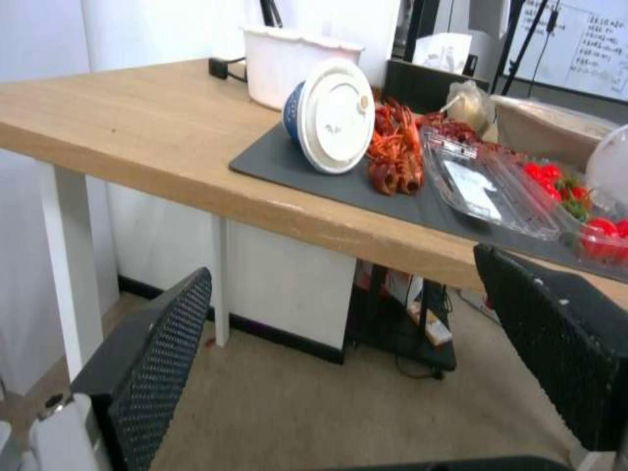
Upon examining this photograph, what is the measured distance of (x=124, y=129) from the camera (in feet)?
1.141

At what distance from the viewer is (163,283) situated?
1202mm

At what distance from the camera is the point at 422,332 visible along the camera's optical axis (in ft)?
3.945

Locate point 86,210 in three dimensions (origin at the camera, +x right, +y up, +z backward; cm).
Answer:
(-34.0, 3.6, -46.5)

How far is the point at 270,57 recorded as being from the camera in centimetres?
48.1

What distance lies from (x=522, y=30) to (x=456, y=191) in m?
2.502

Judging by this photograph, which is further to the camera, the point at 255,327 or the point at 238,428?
the point at 255,327

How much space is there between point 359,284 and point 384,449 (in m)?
0.541

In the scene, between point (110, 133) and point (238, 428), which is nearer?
point (110, 133)

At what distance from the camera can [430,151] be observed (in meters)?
0.377

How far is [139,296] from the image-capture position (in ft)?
4.056

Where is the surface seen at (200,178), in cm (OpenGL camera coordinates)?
(-10.3, 4.3, -28.4)

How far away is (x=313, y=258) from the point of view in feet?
3.394

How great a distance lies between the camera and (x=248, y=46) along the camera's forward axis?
1.641ft

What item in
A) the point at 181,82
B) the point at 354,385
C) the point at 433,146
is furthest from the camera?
the point at 354,385

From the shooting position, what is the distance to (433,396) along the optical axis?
1.124 m

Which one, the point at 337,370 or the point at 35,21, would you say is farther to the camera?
the point at 337,370

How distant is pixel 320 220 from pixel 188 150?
0.163 m

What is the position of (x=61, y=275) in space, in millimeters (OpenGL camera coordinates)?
(-374, -35, -462)

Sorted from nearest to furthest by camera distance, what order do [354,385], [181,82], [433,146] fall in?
[433,146]
[181,82]
[354,385]

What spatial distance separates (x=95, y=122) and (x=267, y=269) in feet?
2.501

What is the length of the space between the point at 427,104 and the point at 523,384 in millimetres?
1005

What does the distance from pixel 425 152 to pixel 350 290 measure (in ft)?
2.341
